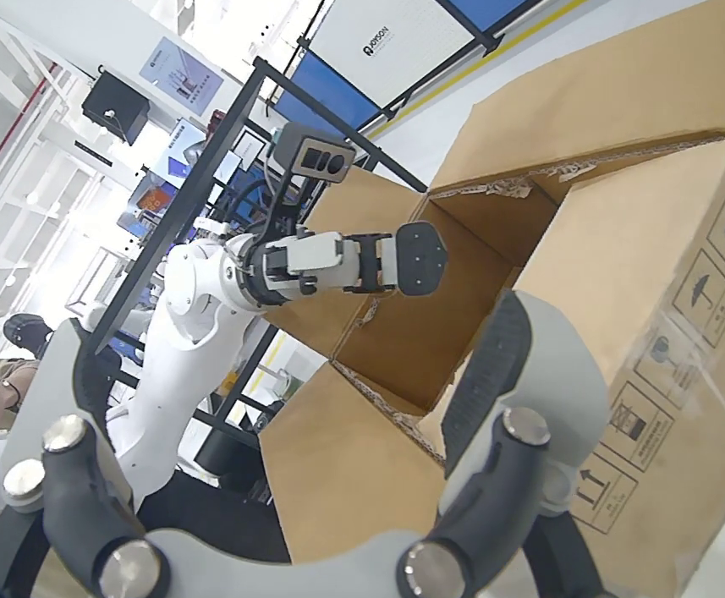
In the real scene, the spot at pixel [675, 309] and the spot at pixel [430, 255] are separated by 0.16 meters, point to point.
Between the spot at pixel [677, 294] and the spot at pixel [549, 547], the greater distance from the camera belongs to the spot at pixel [677, 294].
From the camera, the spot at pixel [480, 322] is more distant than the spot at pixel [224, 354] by 0.10 meters.
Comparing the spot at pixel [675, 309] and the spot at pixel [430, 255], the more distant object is the spot at pixel [430, 255].
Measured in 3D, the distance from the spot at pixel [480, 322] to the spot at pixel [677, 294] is 0.32 meters.
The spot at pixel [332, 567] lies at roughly 0.06 meters from the camera.
